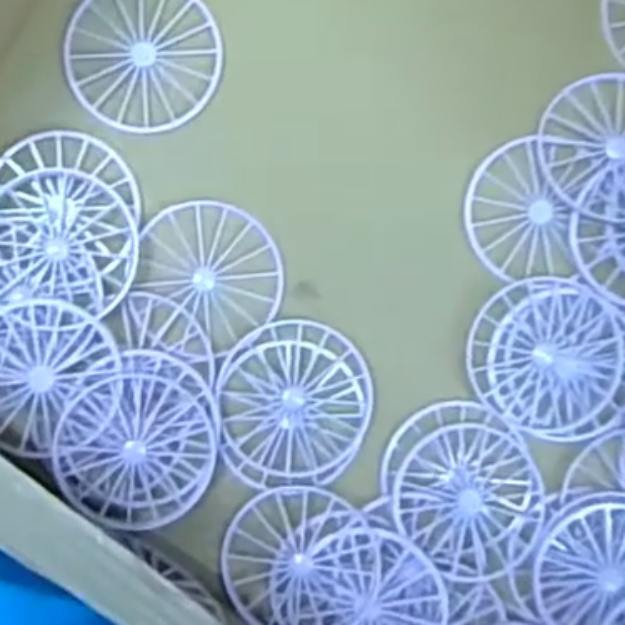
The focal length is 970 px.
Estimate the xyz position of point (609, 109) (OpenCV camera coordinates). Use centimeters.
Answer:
(9.7, -6.8, 33.5)

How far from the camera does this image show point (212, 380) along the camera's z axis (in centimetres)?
31.6

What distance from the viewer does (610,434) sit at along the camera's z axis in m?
0.338

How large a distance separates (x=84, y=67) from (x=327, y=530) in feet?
0.562

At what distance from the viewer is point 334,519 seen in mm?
325

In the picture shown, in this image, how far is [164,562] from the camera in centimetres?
31.7

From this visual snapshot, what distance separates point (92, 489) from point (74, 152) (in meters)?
0.109

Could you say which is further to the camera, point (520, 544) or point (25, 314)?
point (520, 544)

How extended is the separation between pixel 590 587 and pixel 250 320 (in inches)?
5.63

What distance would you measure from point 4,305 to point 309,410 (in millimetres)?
105

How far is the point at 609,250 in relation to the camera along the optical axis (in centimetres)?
33.8

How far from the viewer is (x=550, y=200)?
33.5 centimetres

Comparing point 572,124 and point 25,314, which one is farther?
point 572,124

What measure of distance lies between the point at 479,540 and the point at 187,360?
11.3cm

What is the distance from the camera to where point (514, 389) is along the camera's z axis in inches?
13.17

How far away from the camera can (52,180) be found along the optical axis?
0.306 meters

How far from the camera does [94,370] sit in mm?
307

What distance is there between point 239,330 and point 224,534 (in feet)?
0.222

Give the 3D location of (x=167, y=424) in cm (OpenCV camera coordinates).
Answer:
(-4.7, 3.6, 31.2)

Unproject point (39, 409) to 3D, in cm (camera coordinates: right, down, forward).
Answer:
(-8.7, 3.1, 30.3)
